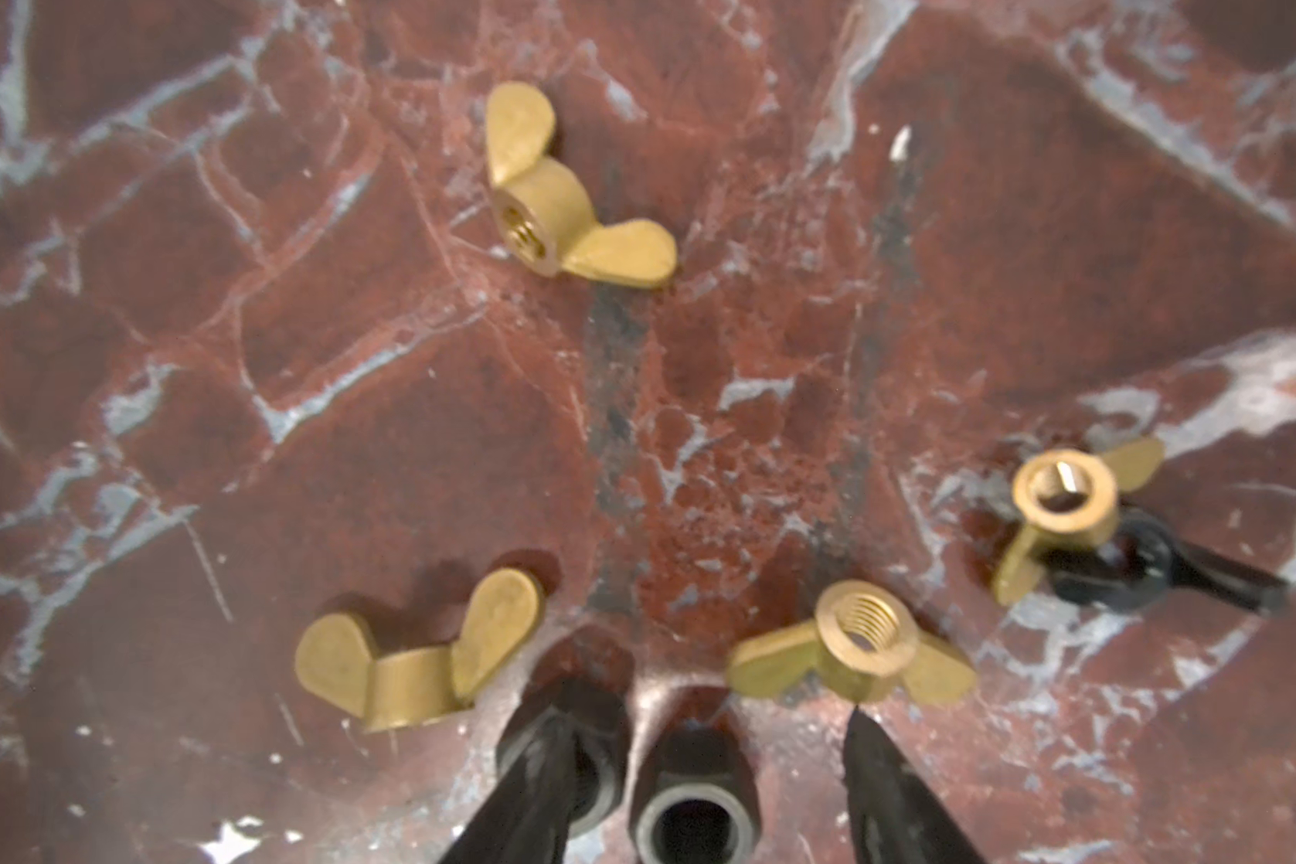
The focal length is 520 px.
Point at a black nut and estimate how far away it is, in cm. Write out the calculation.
Location: (694, 807)
Endpoints: (632, 809), (758, 809)
Span in the image = 758 - 632 = 126 px
Real span ≈ 2.4 cm
Distance = focal length × real span / span in the image = 520 × 2.4 / 126 = 9.9 cm
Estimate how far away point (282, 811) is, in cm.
11.5
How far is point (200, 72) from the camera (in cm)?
9.2
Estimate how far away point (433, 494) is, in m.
0.104
